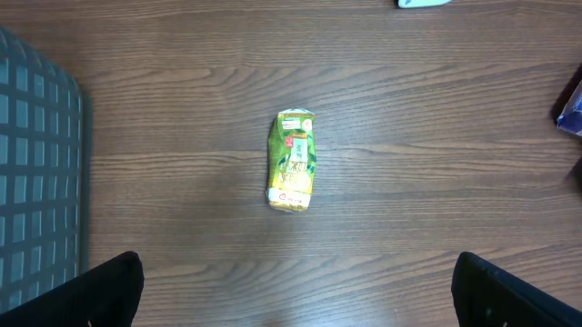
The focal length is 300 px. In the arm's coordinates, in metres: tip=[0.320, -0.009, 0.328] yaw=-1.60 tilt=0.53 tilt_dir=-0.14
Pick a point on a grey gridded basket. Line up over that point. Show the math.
Grey gridded basket: at (45, 110)
Going straight down, the gripper lands at: (276, 205)
Offset right in the image: about -0.261 m
Offset up in the image: about 0.108 m
Image right, in the arm's axes = (cos(yaw), sin(yaw)) = (cos(-1.60), sin(-1.60)) = (-0.029, -1.000)
Image up, in the arm's axes = (-sin(yaw), cos(yaw)) = (1.000, -0.029)
Move = offset right * image right + offset up * image up = -0.261 * (-0.029, -1.000) + 0.108 * (1.000, -0.029) = (0.116, 0.258) m
New position = tip + move = (0.320, -0.009) + (0.116, 0.258) = (0.436, 0.249) m
Distance to move = sqrt(0.116^2 + 0.258^2) = 0.283 m
Lined up to begin with (within 0.02 m)? 0.283 >= 0.02, so no
